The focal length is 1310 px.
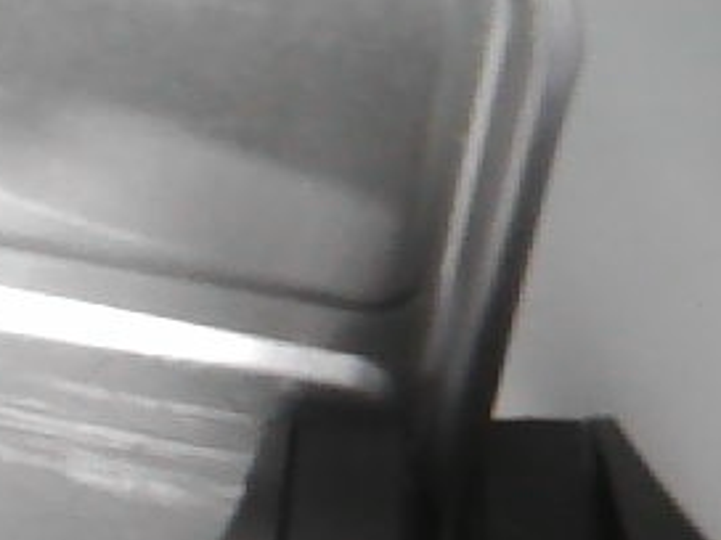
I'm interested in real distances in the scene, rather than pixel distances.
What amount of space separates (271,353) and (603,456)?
0.129ft

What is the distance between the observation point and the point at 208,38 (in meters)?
0.120

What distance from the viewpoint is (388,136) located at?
12.3 cm

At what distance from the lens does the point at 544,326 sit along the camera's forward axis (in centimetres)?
106.0

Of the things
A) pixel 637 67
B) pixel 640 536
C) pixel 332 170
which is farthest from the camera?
pixel 637 67

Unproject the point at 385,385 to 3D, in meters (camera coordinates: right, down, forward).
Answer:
(0.002, 0.011, 0.128)

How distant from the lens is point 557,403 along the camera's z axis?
105.5 cm

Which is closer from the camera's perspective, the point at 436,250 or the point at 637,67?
the point at 436,250

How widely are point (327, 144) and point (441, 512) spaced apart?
36mm

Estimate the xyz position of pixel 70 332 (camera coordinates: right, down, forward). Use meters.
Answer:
(-0.029, 0.006, 0.136)

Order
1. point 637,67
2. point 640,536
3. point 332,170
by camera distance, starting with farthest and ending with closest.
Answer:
point 637,67 > point 332,170 > point 640,536

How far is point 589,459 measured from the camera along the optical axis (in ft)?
0.344

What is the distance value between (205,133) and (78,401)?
1.30 inches

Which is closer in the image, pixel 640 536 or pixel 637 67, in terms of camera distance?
pixel 640 536

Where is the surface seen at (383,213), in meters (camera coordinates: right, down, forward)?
(0.002, -0.006, 0.126)

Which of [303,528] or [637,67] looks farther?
[637,67]

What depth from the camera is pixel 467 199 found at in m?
0.122

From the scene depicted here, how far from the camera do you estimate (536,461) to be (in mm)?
105

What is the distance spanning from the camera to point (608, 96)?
3.439 feet

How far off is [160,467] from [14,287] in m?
0.024

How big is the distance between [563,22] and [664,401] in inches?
37.06

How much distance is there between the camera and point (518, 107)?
0.376 feet
